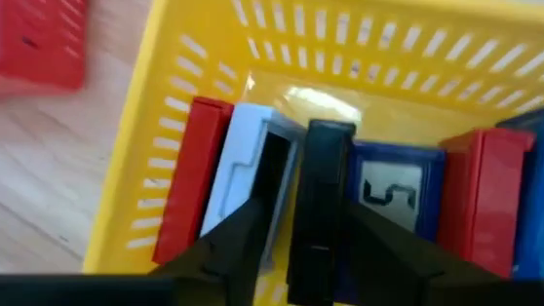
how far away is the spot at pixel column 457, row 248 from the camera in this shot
Approximately 8.9 cm
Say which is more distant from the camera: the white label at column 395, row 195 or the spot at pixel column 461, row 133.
The spot at pixel column 461, row 133
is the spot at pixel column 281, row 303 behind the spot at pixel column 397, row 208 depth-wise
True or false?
True
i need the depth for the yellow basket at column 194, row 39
Approximately 11.0 cm
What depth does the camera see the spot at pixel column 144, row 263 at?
Approximately 11.5 cm
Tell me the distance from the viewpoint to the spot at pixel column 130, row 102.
Approximately 9.8 cm
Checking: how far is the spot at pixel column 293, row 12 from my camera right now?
Approximately 10.1 cm
